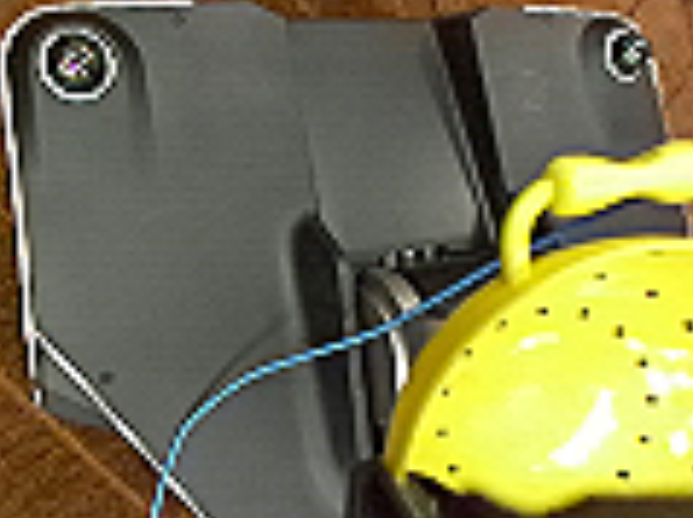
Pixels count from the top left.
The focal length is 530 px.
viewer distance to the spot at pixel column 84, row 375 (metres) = 0.349
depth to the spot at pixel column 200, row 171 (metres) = 0.402
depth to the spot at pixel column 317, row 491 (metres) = 0.390
